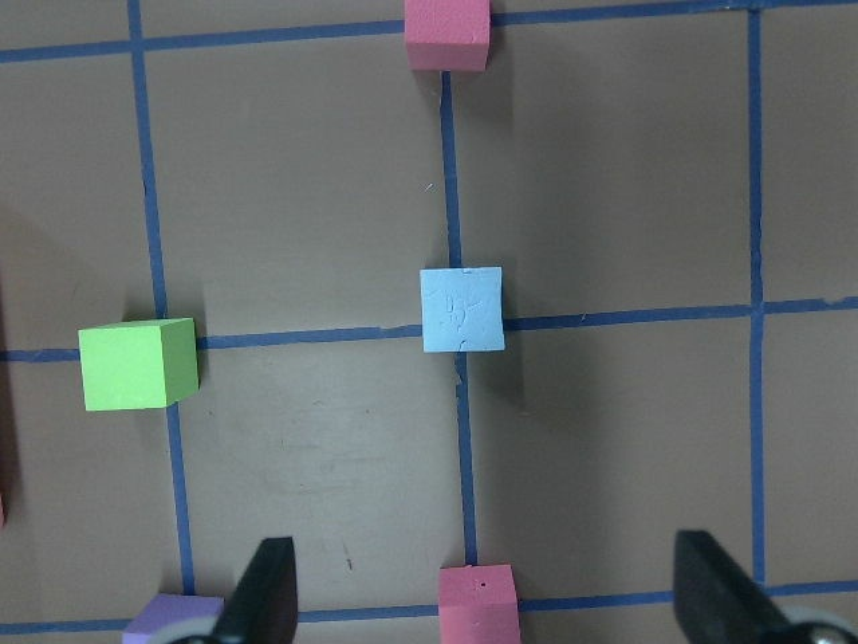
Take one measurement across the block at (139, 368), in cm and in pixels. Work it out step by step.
Physical span: about 6.2 cm
Edges: (136, 322), (142, 408)
Span in pixels = sqrt((142 - 136)^2 + (408 - 322)^2) = 86 px
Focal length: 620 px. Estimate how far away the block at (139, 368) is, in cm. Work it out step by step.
Distance = focal length * physical span / span in pixels = 620 * 6.2 / 86 = 44.7 cm
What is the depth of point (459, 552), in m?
0.52
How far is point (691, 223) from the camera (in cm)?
49.4
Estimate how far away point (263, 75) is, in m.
0.49
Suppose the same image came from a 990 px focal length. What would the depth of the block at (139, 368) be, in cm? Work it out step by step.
Distance = focal length * physical span / span in pixels = 990 * 6.2 / 86 = 71.4 cm
